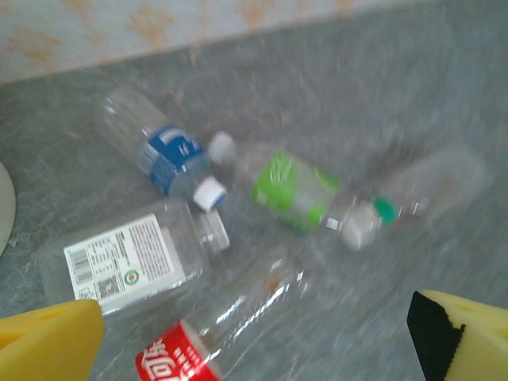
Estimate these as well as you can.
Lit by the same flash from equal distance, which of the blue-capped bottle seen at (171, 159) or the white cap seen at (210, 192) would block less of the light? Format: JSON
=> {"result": "the white cap"}
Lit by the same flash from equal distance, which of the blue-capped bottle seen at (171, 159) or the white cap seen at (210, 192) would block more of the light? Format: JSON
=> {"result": "the blue-capped bottle"}
